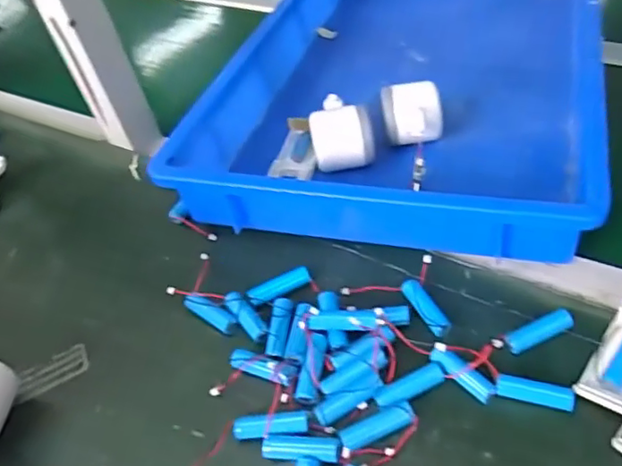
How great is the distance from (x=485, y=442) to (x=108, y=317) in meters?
0.317

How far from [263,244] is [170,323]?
0.101m

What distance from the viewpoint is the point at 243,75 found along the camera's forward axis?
59.0cm

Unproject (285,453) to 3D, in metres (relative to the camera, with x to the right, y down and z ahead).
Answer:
(-0.014, 0.141, 0.380)

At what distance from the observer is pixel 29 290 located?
0.544 m

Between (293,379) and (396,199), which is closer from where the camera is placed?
(293,379)

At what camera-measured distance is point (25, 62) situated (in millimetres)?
1024

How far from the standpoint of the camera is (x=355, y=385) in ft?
1.315

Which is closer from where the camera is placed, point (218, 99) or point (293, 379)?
point (293, 379)

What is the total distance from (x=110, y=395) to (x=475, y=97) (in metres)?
0.447

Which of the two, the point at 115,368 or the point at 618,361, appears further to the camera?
the point at 115,368

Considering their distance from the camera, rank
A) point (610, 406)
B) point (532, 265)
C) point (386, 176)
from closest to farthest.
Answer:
point (610, 406) < point (532, 265) < point (386, 176)

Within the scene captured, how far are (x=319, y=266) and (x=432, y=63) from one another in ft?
1.051

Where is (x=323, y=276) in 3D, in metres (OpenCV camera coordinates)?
(0.012, 0.035, 0.476)

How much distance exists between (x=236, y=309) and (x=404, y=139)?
0.216 metres

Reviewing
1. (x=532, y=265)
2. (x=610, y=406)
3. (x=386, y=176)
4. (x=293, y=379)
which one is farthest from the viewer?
(x=386, y=176)

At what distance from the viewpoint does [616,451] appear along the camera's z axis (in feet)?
1.118

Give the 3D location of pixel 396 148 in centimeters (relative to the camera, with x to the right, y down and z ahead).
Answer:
(8.6, -8.4, 56.1)

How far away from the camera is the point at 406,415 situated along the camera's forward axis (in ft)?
1.238

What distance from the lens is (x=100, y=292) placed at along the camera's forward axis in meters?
0.523

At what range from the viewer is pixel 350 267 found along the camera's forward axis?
1.568ft

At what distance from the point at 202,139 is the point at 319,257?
0.160 m

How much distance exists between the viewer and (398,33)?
0.721 meters
